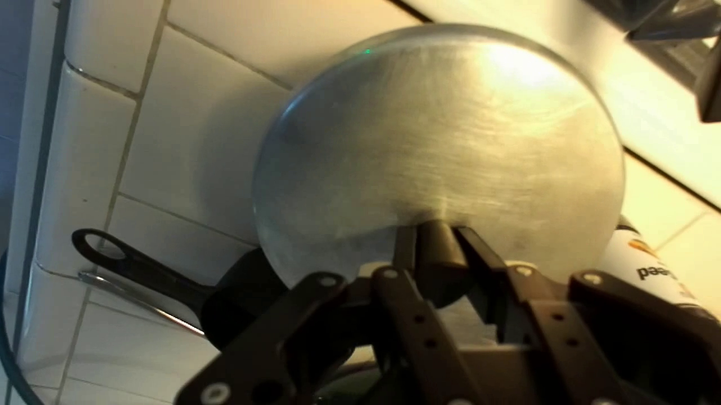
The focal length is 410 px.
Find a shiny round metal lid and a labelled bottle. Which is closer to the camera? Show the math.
Shiny round metal lid: at (449, 127), depth ~ 14.4 cm
Labelled bottle: at (632, 263), depth ~ 22.7 cm
Compare the depths: 14.4 < 22.7
Answer: shiny round metal lid
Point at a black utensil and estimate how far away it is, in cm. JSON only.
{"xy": [228, 304], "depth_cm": 23.6}
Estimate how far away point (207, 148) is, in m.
0.234
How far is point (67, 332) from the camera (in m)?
0.327
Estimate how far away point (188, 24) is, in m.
0.195
